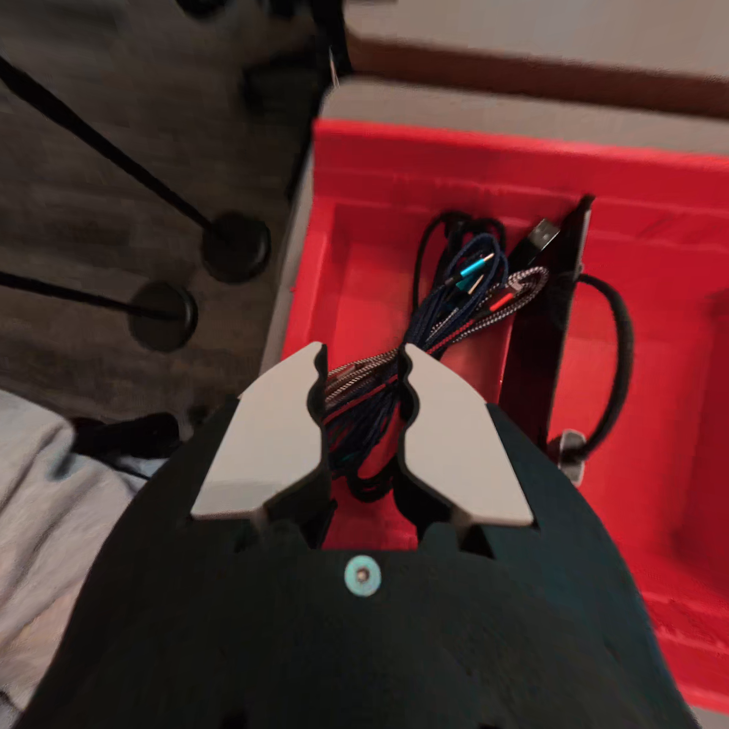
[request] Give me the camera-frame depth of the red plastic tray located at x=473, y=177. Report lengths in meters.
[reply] 0.154
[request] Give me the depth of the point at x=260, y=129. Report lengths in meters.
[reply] 1.017
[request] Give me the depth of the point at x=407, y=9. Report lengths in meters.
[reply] 0.237
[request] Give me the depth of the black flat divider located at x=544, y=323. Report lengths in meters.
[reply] 0.170
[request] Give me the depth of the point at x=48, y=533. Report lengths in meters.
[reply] 0.176
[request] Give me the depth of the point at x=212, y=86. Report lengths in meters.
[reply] 1.041
